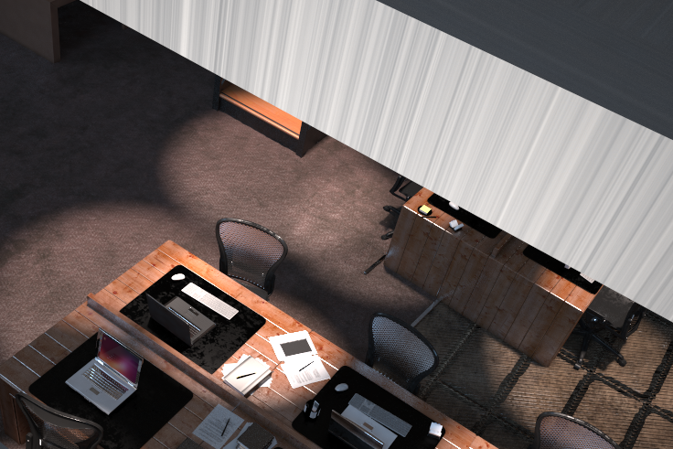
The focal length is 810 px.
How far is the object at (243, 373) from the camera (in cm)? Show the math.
Endpoints: (260, 360), (234, 388)
Actual span ≈ 26.1 cm
Span in pixels = sqrt((260 - 234)^2 + (388 - 360)^2) = 38 px
Depth = focal length * actual span / span in pixels = 810 * 26.1 / 38 = 556.3 cm
